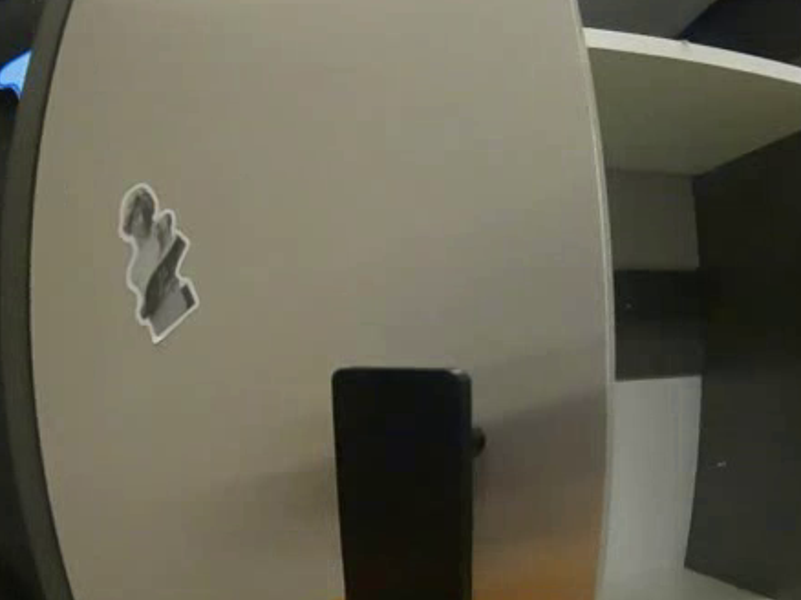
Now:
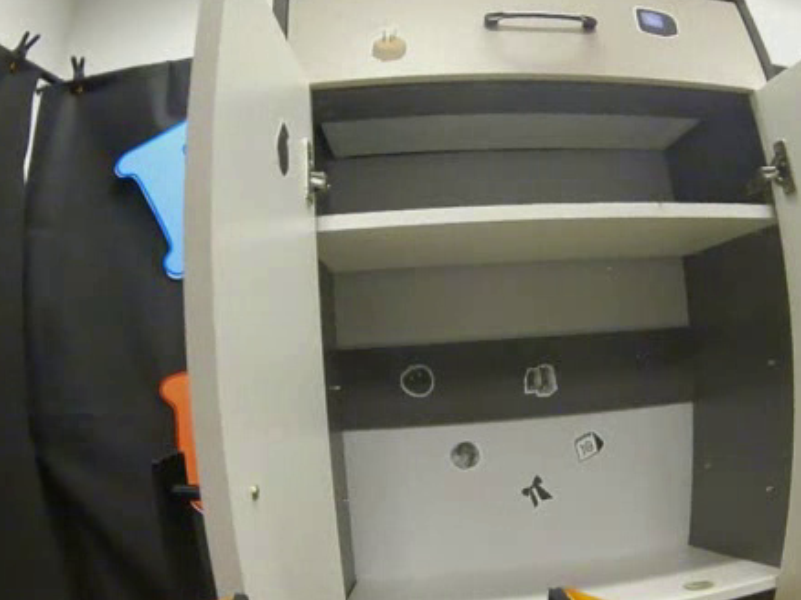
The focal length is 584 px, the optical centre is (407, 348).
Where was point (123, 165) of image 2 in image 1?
[3, 76]
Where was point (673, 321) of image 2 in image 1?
[679, 261]
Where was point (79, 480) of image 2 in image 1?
out of view
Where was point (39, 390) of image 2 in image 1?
out of view
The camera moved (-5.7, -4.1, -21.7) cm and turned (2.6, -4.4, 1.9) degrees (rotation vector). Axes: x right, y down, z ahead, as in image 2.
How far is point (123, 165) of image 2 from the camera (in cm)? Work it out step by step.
Match in image 1: (3, 76)
Lens distortion: too large to triangulate
Estimated depth: about 91.1 cm
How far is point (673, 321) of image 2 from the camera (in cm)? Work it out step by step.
Match in image 1: (679, 261)
Lens distortion: too large to triangulate
Estimated depth: about 73.0 cm
